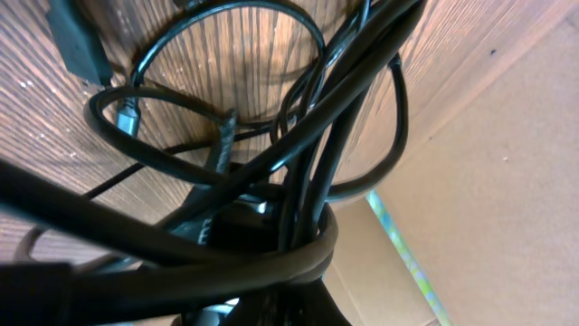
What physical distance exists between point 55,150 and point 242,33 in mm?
113

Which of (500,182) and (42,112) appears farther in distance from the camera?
(500,182)

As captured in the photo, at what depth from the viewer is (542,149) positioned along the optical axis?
1.427 ft

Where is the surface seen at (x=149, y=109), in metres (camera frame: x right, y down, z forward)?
(-0.074, -0.029, 0.155)

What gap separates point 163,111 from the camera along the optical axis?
0.530ft

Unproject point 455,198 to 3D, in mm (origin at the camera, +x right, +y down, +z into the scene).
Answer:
(362, 77, 641)

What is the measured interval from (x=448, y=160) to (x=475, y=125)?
0.113m

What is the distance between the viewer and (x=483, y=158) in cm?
53.4

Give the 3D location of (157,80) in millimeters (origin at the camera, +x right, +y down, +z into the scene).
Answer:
(-64, -40, 140)

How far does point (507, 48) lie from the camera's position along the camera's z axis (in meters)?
0.343

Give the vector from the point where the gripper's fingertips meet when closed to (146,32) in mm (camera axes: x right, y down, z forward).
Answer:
(-56, -86, 21)

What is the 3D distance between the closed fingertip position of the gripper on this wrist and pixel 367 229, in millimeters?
947

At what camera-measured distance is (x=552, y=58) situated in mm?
377

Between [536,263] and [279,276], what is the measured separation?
650 mm

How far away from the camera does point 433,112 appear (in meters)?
0.447

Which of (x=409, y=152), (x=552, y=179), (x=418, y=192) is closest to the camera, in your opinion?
(x=552, y=179)

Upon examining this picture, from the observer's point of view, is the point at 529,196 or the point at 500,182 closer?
the point at 529,196

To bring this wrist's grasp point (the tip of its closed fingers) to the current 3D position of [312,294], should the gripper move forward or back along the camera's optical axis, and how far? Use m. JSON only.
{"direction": "back", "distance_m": 0.030}

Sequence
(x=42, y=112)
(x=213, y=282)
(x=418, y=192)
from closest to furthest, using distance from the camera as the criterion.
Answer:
(x=213, y=282) → (x=42, y=112) → (x=418, y=192)

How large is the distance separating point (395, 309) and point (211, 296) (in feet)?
3.243

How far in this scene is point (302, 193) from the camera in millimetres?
95

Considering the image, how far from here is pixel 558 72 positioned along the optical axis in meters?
0.378

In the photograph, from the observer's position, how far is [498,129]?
0.485m

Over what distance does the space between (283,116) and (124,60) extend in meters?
0.110

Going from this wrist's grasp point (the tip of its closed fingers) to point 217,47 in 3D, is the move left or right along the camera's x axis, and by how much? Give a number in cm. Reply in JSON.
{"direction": "left", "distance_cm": 3.4}

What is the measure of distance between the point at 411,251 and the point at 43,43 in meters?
0.984

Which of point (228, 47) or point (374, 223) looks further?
point (374, 223)
